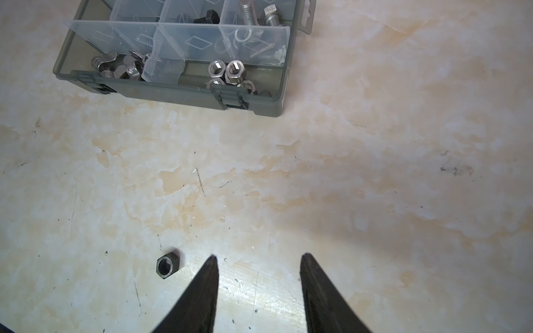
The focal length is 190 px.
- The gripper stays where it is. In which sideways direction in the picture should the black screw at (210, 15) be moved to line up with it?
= right
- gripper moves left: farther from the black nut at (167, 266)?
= Nope
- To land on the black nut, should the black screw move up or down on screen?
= down
